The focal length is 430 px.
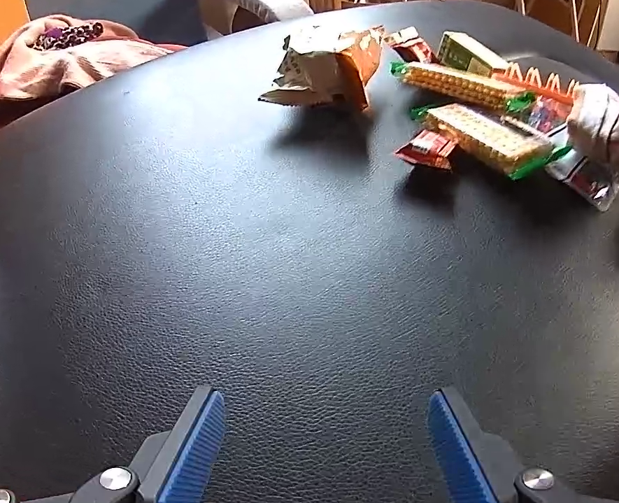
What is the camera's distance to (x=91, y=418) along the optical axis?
17.4cm

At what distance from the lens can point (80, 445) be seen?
16.4cm

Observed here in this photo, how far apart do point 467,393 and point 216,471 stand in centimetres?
11.3

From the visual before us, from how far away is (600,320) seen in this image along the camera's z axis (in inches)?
7.41

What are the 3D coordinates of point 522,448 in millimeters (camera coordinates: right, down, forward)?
(90, 82, 152)

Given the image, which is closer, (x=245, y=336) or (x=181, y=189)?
(x=245, y=336)

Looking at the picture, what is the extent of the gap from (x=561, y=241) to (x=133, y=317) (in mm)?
247

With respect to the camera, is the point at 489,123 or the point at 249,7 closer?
the point at 489,123

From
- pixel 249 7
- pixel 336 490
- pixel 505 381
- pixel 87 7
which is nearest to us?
pixel 336 490

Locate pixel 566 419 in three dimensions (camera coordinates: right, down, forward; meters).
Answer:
(0.115, 0.074, 0.157)

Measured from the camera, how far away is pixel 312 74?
0.949 ft

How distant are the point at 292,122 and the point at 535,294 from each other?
214mm

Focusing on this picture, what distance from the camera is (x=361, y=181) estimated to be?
0.883 feet

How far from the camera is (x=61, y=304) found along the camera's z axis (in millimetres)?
220

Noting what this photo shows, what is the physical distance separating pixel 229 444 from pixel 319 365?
53mm

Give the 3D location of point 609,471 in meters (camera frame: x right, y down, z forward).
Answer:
(0.132, 0.095, 0.136)

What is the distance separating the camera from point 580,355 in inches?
6.98

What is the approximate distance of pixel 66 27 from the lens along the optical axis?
577mm

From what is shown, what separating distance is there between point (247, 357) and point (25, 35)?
2.182 ft

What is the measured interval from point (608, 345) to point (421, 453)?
116mm

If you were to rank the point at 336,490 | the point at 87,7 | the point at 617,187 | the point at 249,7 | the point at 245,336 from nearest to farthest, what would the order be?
the point at 336,490
the point at 245,336
the point at 617,187
the point at 249,7
the point at 87,7

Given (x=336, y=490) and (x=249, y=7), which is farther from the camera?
(x=249, y=7)

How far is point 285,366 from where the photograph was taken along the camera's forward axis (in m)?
0.19
